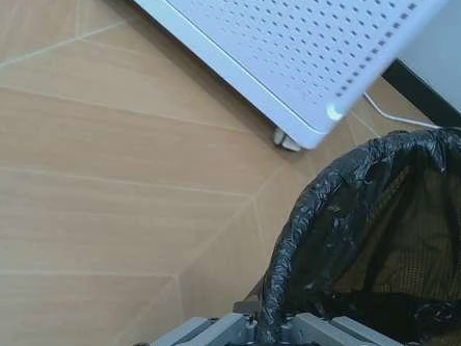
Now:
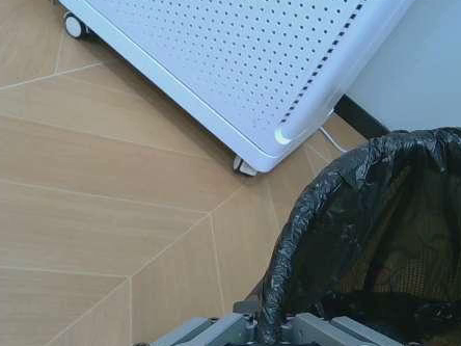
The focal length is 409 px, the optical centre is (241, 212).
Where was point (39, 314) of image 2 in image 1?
[86, 323]
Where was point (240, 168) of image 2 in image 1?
[283, 143]
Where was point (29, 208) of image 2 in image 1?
[63, 201]
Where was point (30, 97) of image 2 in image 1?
[51, 67]
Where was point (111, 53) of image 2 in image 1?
[134, 9]
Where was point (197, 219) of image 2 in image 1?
[241, 204]
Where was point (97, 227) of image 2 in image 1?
[136, 219]
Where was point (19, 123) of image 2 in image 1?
[42, 100]
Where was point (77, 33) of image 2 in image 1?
out of view
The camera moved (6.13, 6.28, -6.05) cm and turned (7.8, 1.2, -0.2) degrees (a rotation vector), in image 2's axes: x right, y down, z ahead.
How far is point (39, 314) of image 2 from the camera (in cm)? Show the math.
Match in image 1: (86, 323)
Lens distortion: small
With the camera's turn undone = (86, 323) rotated by (-7.8, -1.2, 0.2) degrees = (68, 386)
Disparity in y = 386 - 314 = 72 px
Pixels from centre = 386 - 212 = 174 px
Depth = (focal length * move down - pixels from centre * move ahead) / disparity = (409 * 6.28 - 174 * (-6.05)) / 72 = (2568.52 - (-1052.7)) / 72 = 3621.22 / 72 = 50.3 cm
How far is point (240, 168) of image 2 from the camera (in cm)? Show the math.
Match in image 1: (283, 143)
Lens distortion: small
With the camera's turn undone = (283, 143) rotated by (-7.8, -1.2, 0.2) degrees = (274, 200)
Disparity in x = 274 - 240 = 34 px
Pixels from centre = 274 - 241 = 33 px
Depth = (focal length * move right - pixels from centre * move ahead) / disparity = (409 * 6.13 - 33 * (-6.05)) / 34 = (2507.17 - (-199.65)) / 34 = 2706.82 / 34 = 79.6 cm
